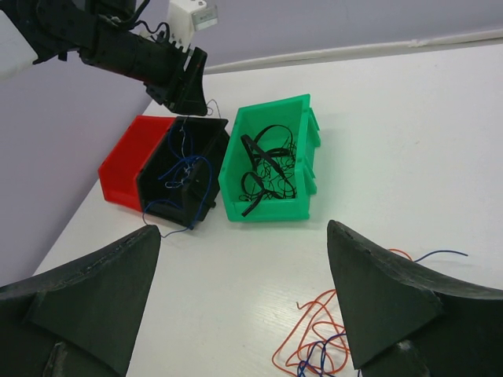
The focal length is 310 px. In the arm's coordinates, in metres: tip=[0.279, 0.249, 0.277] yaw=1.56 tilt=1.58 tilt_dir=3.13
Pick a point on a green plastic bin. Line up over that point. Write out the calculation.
Green plastic bin: at (292, 113)
Where the gripper would land: (352, 348)
Gap right in the picture ≈ -0.009 m
Gap up in the picture ≈ 0.315 m
Picture right, in the arm's axes = (cos(yaw), sin(yaw)) = (cos(1.56), sin(1.56)) = (0.011, 1.000)
Picture up, in the arm's axes = (-sin(yaw), cos(yaw)) = (-1.000, 0.011)
Move = gap right · picture right + gap up · picture up = -0.009 · (0.011, 1.000) + 0.315 · (-1.000, 0.011) = (-0.315, -0.006) m
Goal = tip + move = (0.279, 0.249) + (-0.315, -0.006) = (-0.036, 0.243) m
Length of the move = √((-0.315)² + (-0.006)²) = 0.315 m
Lined up to begin with (within 0.02 m)? 0.315 ≥ 0.02, so no
